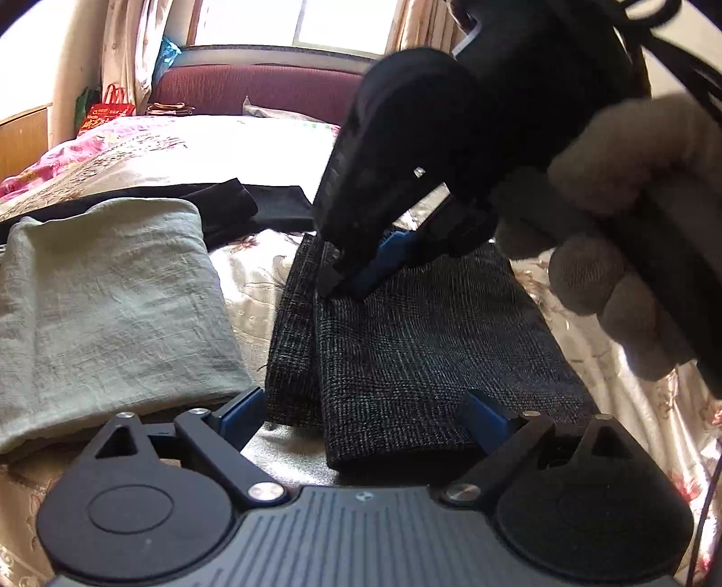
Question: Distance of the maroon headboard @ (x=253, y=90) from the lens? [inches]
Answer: 66.1 in

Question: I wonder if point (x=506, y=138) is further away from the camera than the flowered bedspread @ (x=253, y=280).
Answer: nope

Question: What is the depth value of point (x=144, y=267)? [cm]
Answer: 21.6 cm

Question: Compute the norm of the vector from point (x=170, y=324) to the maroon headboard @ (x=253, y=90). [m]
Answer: 2.115 m

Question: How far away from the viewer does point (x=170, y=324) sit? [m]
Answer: 0.184 m

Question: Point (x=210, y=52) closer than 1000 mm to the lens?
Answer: nope

